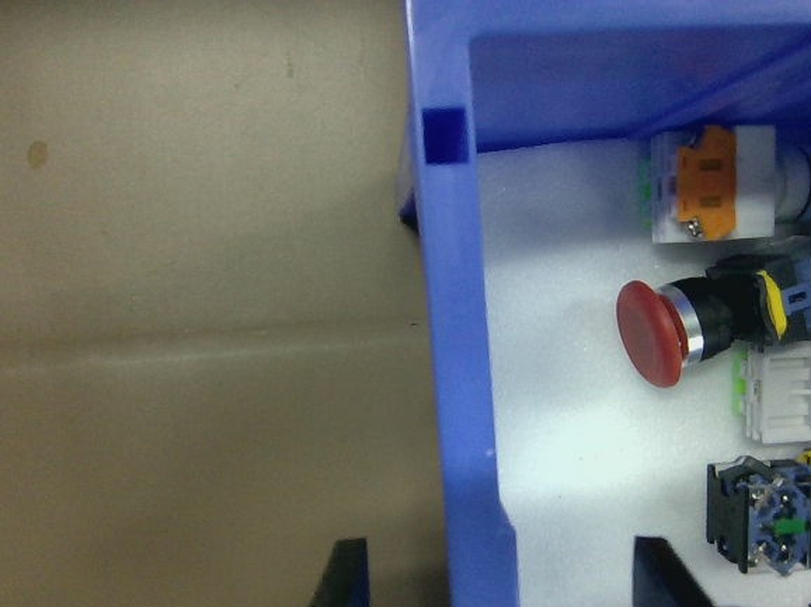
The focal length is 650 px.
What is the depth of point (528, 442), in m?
0.25
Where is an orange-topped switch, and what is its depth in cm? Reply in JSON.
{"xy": [706, 167], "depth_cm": 21.5}
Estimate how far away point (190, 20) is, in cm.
24.3
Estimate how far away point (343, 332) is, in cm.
26.3
